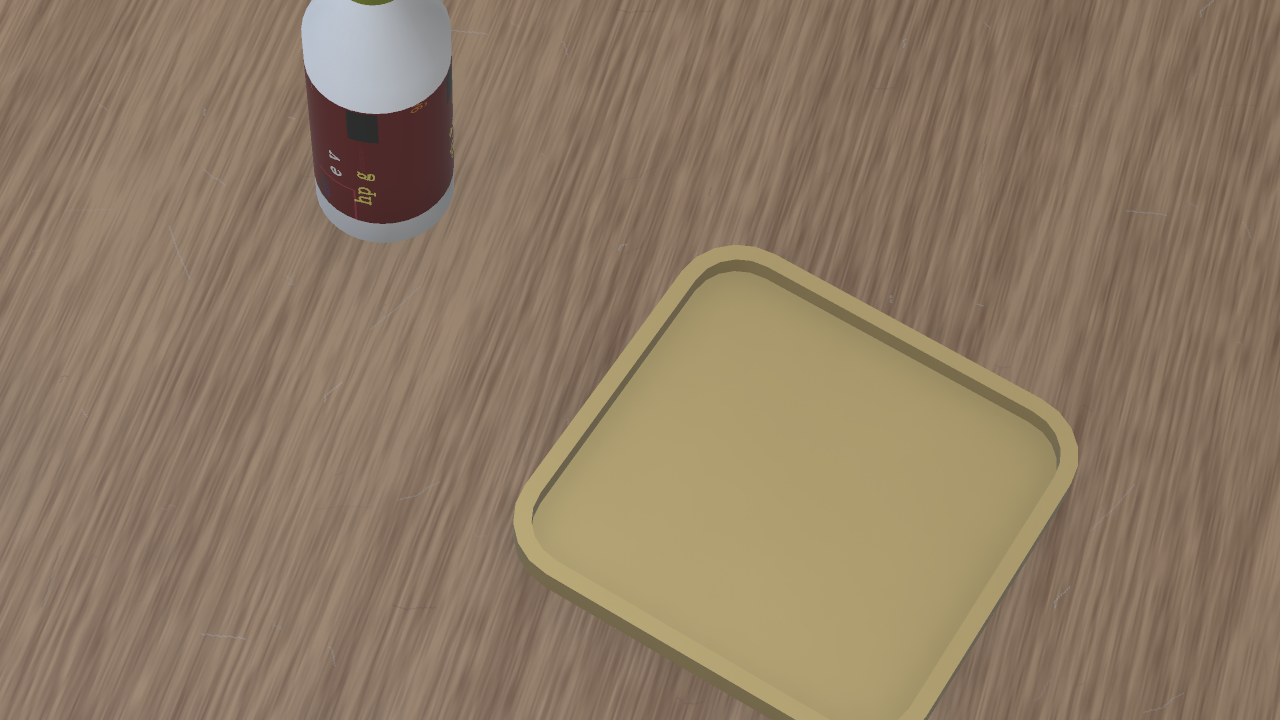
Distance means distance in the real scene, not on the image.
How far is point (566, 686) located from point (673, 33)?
12.60 inches

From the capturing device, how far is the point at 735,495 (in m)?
1.192

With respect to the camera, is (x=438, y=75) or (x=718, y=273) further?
(x=718, y=273)

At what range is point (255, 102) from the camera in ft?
4.207

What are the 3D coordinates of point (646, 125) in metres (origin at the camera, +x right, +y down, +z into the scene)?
(0.003, -0.103, 1.285)

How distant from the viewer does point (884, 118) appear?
1.293m

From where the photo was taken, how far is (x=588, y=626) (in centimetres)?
116.4

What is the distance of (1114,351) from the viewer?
123.8 centimetres

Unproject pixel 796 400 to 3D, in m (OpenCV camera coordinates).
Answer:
(0.065, 0.017, 1.216)

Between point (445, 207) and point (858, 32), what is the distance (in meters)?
0.207

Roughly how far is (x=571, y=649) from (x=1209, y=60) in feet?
1.337

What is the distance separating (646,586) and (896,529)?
10.5 cm

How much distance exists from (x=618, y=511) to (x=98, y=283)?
24.2 cm

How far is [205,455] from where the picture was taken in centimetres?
119.4

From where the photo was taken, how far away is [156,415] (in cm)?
120.3

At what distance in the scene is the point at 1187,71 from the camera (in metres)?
1.312

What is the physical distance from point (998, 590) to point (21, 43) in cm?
49.1

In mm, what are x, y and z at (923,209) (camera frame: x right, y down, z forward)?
(122, -65, 1269)

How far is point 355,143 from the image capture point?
1.186 meters

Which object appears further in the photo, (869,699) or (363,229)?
(363,229)
